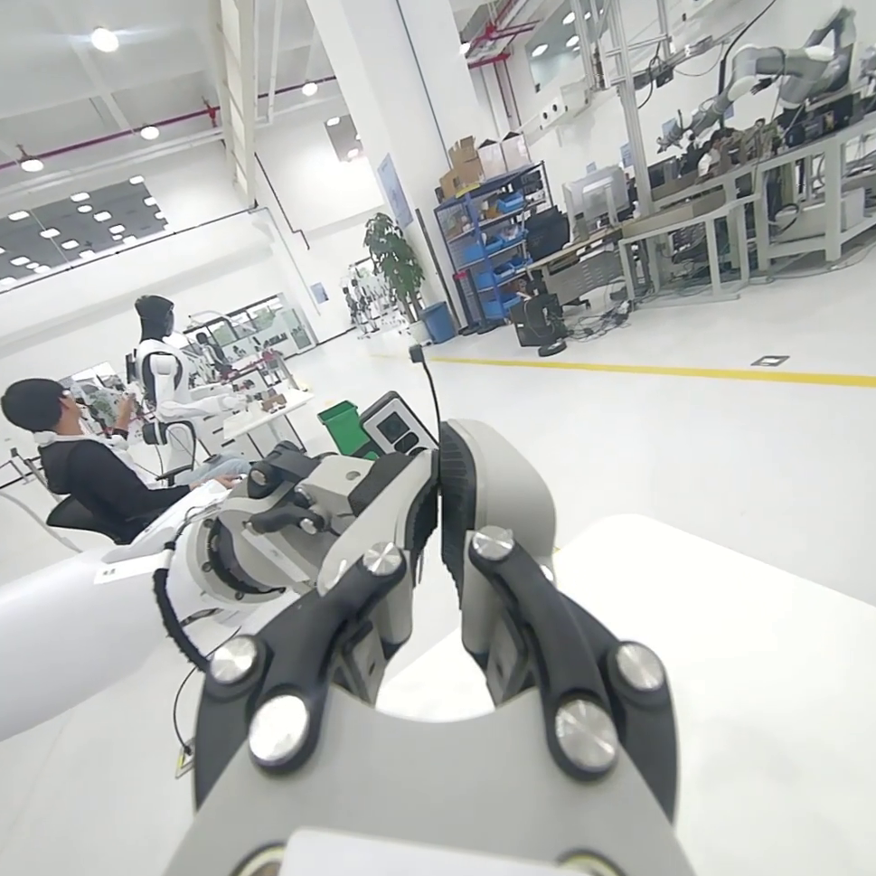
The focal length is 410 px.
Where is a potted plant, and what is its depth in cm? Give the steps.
Position in the image: (390, 253)
Edge pixels: (370, 220), (420, 306)
Apparent size = sqrt((420 - 370)^2 + (306 - 220)^2) = 99 px
True size ≈ 127.1 cm
Depth = focal length * true size / apparent size = 410 * 127.1 / 99 = 526.4 cm
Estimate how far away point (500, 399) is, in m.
3.043
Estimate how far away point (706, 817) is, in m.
0.271
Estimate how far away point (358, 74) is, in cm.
430.2
